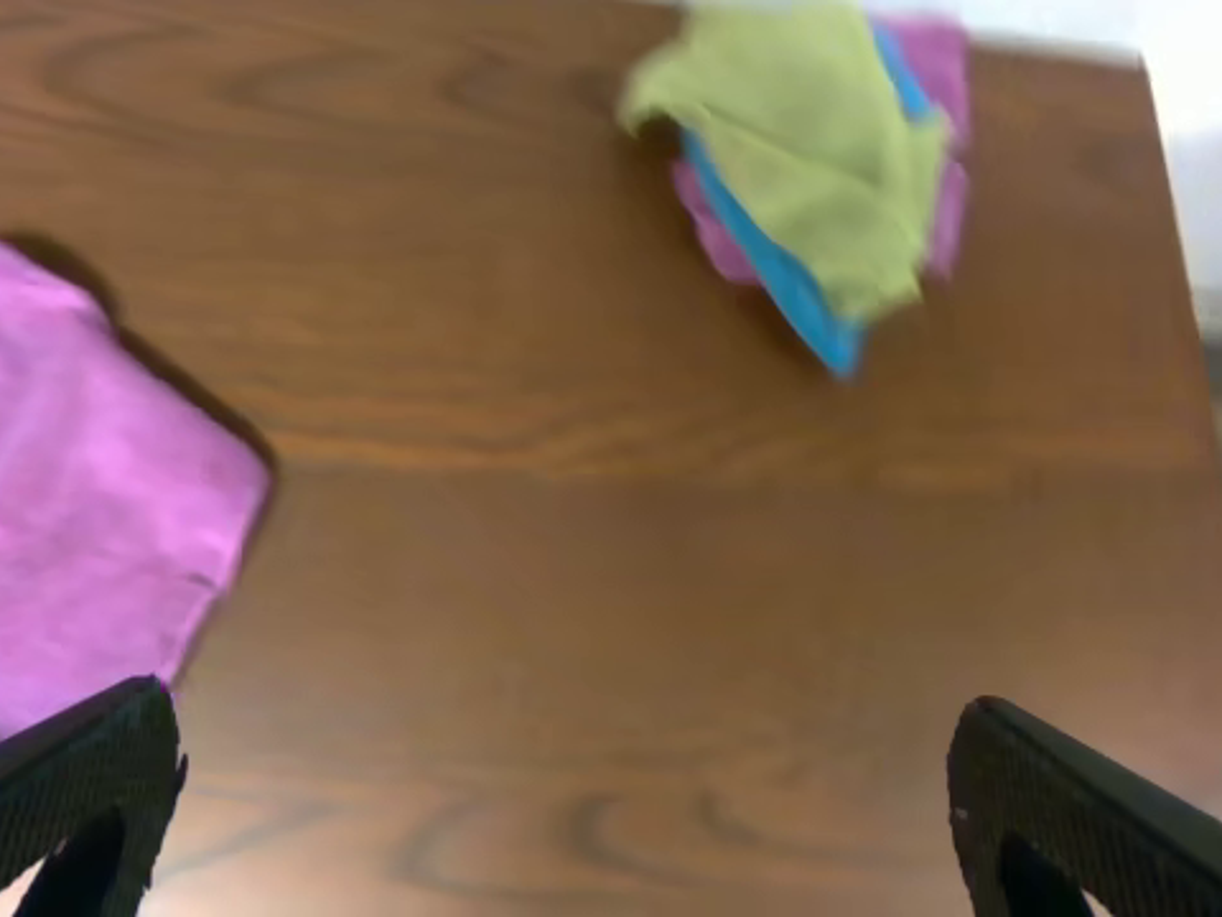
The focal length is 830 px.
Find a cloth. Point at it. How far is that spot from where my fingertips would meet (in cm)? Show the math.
Where the fingertips would meet: at (558, 758), depth ~ 9.5 cm
Cloth: at (767, 77), depth ~ 51.3 cm
Forward = object depth - fingertip depth = 51.3 - 9.5 = 41.8 cm
Right of the fingertips ~ 13.0 cm
Down from the fingertips ~ -27.0 cm
Straight-line distance = sqrt(forward**2 + right**2 + down**2) = sqrt(41.8**2 + 13.0**2 + (-27.0)**2) = 51.4 cm
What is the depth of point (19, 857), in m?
0.069
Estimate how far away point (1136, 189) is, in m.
0.625
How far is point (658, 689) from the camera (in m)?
0.481
